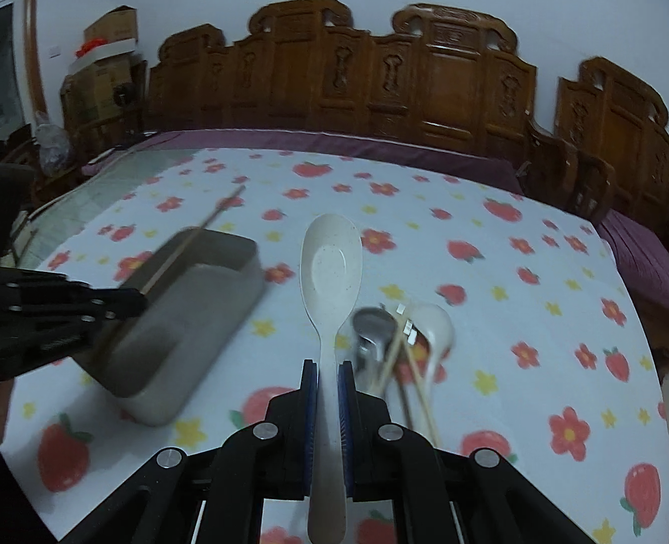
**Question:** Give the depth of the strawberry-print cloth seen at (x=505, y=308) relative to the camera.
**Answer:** 12.7 inches.

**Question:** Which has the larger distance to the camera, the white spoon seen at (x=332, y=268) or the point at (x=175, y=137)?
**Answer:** The point at (x=175, y=137).

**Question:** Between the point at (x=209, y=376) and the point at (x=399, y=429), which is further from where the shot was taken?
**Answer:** The point at (x=209, y=376).

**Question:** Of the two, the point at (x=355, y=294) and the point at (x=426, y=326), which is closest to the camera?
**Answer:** The point at (x=355, y=294).

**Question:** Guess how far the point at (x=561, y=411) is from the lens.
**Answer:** 8.5 inches.

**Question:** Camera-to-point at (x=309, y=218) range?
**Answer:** 18.0 inches.

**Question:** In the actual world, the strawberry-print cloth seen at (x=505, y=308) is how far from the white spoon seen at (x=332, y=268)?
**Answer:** 10.4 inches.

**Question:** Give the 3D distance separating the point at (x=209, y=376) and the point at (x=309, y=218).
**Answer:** 10.9 inches.

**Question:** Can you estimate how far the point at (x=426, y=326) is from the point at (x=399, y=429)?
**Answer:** 8.2 inches.

